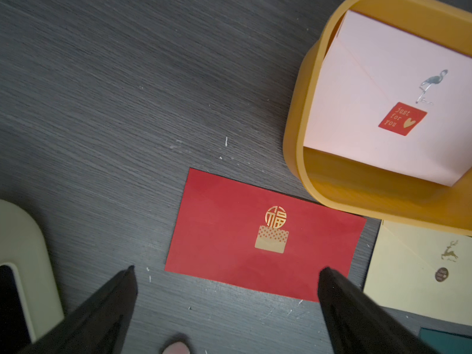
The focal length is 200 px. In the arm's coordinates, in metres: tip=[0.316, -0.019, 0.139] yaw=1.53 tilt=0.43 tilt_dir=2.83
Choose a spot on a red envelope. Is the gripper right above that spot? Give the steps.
Red envelope: pixel (211, 220)
Where the gripper would land: (208, 213)
Error right in the image ≈ 0.002 m
Error up in the image ≈ -0.008 m
Image right, in the arm's axes = (cos(yaw), sin(yaw)) = (cos(1.53), sin(1.53)) = (0.041, 0.999)
Image up, in the arm's axes = (-sin(yaw), cos(yaw)) = (-0.999, 0.041)
Move = error right * image right + error up * image up = 0.002 * (0.041, 0.999) + (-0.008) * (-0.999, 0.041) = (0.008, 0.002) m
Goal = tip + move = (0.316, -0.019) + (0.008, 0.002) = (0.324, -0.017) m
Distance to move = sqrt(0.008^2 + 0.002^2) = 0.008 m
Lined up (within 0.02 m)? 0.008 < 0.02, so yes
